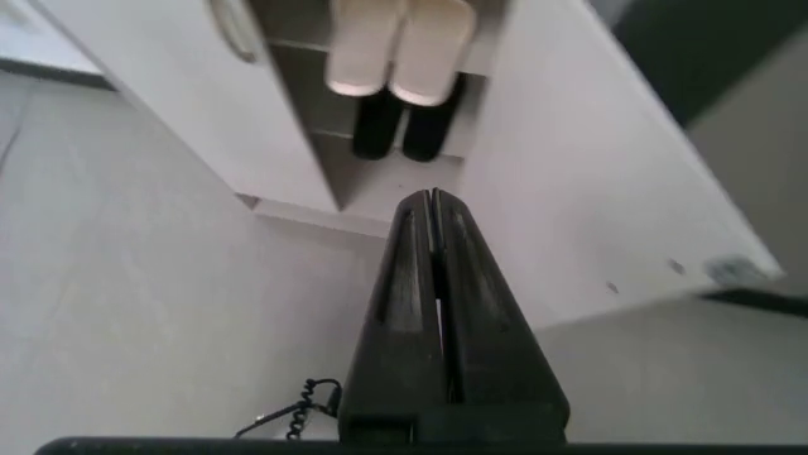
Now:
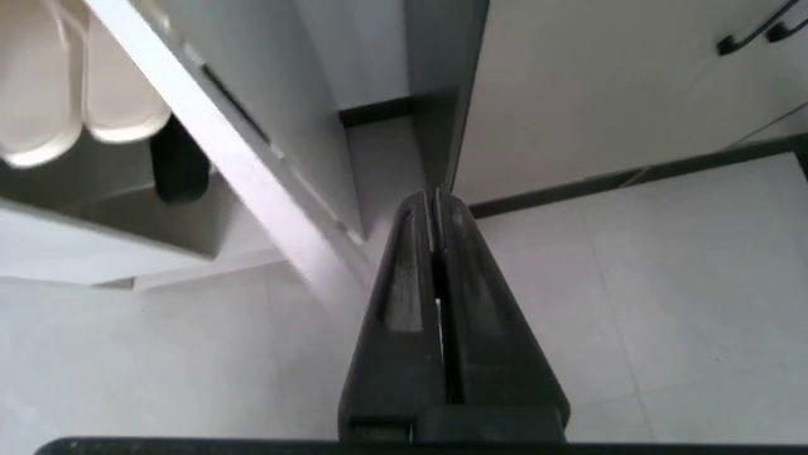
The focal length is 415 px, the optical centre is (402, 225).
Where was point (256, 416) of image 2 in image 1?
[331, 349]
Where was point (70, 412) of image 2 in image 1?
[186, 297]
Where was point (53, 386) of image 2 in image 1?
[180, 272]
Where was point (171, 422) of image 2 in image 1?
[261, 331]
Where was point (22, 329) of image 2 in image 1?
[168, 221]
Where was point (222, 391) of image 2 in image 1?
[309, 320]
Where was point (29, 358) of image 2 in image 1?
[168, 245]
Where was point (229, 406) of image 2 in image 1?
[311, 334]
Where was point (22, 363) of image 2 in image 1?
[162, 247]
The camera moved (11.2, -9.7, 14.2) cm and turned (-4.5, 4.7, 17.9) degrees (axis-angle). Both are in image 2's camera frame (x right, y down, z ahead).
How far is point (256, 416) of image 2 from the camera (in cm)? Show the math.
In image 1: (331, 349)
Lens distortion: small
Corrected for the turn = (331, 349) rotated by (4.5, -4.7, -17.9) degrees = (334, 337)
Parallax in y = 337 - 416 = -79 px
Pixels from centre = 337 - 225 = 112 px
Depth = (focal length * move down - pixels from centre * move ahead) / parallax = (415 * (-9.7) - 112 * 14.2) / (-79) = (-4025.5 - 1590.4) / (-79) = -5615.9 / (-79) = 71.1 cm
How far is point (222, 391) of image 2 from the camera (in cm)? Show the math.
In image 1: (309, 320)
Lens distortion: small
Corrected for the turn = (309, 320) rotated by (4.5, -4.7, -17.9) degrees = (304, 317)
Parallax in x = 304 - 222 = 82 px
Pixels from centre = 304 - 402 = -98 px
Depth = (focal length * move right - pixels from centre * move ahead) / parallax = (415 * 11.2 - (-98) * 14.2) / 82 = (4648 - (-1391.6)) / 82 = 6039.6 / 82 = 73.7 cm
